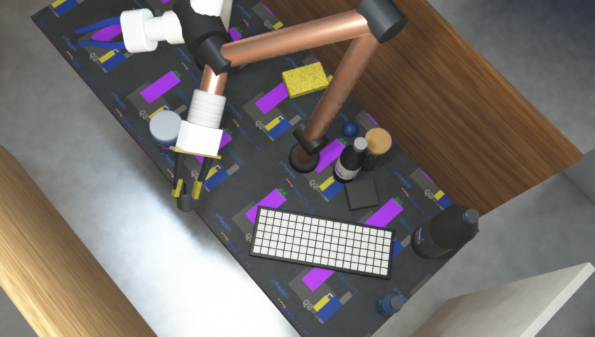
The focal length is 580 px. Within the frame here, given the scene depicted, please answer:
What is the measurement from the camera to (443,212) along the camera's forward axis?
128.9cm

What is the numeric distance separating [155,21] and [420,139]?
97.4 cm

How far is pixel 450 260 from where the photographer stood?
2146mm

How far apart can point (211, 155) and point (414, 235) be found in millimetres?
600

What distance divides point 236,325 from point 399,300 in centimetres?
85.3

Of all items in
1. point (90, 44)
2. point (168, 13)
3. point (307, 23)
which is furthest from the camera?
point (90, 44)

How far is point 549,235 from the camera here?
2211 mm

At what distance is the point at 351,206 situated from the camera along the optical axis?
1.492m

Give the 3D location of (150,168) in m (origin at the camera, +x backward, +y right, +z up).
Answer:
(-2.147, -0.543, 0.001)

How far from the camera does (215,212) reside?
1482 mm

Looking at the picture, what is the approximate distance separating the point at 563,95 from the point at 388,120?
926 mm

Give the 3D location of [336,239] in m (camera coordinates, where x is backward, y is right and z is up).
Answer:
(-1.472, 0.099, -0.180)

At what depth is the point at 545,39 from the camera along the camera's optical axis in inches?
97.44

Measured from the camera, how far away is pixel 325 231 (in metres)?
1.476

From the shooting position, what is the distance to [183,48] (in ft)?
5.289

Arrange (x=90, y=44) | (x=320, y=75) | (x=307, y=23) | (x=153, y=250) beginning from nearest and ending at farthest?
(x=307, y=23), (x=90, y=44), (x=320, y=75), (x=153, y=250)

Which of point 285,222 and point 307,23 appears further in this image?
point 285,222

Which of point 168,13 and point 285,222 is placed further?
point 285,222

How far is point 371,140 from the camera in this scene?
1.422 metres

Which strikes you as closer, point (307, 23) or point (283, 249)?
point (307, 23)

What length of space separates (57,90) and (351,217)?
1.329m

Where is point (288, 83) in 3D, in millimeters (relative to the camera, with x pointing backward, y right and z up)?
(-1578, -24, 231)

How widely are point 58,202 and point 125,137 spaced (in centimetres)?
33.3
